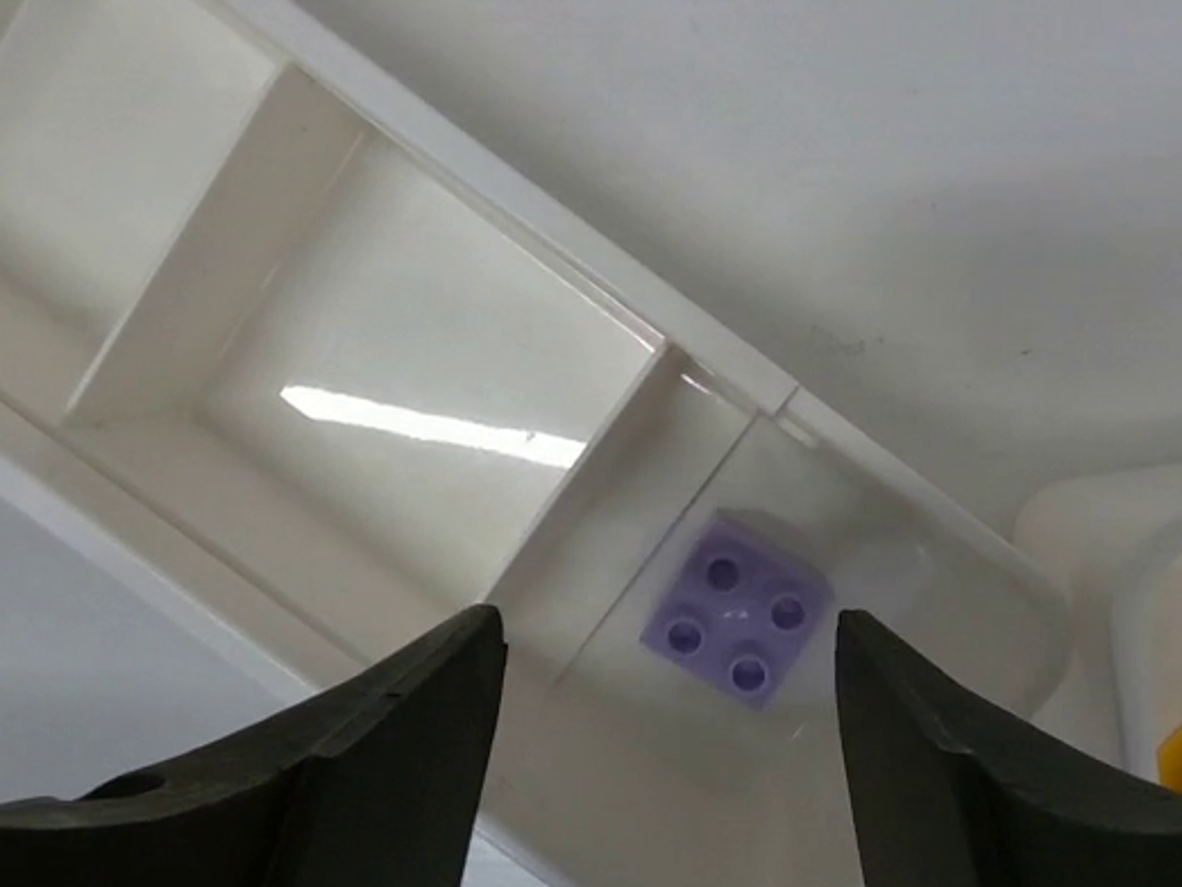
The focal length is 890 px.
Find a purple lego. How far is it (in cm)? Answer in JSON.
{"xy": [738, 618], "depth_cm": 20.0}
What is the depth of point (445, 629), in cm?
13.1
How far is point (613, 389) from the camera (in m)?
0.205
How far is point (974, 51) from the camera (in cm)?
19.4
